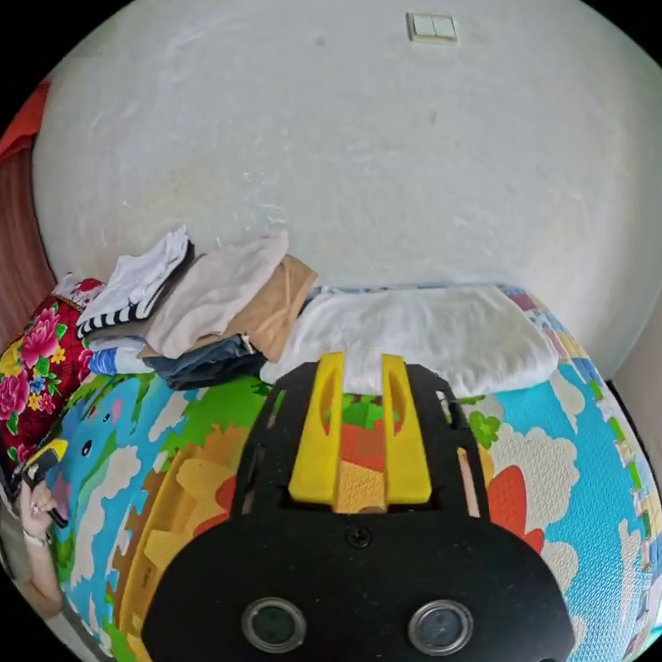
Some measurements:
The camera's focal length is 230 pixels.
Prompt: In the actual world, the wall located at x=356, y=160 is how far from the stacked clothes located at x=207, y=308, in metres?
Response: ~0.519 m

Prompt: Checking: how far is the wall located at x=356, y=160 from my camera right now, in metres?
Response: ~0.536 m

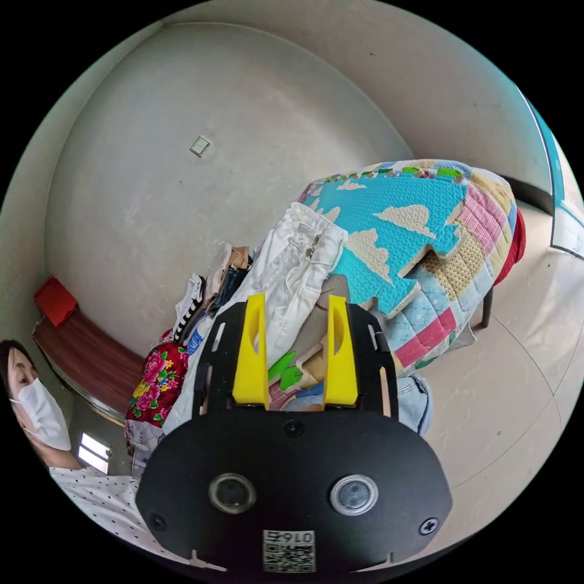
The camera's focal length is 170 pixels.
Prompt: In the actual world, point x=409, y=352 is how far from the blue foam mat located at x=395, y=225, in metres?
Response: ~0.221 m

Prompt: Checking: how far is the blue foam mat located at x=395, y=225 from my camera right now, in metres?
Response: ~0.268 m

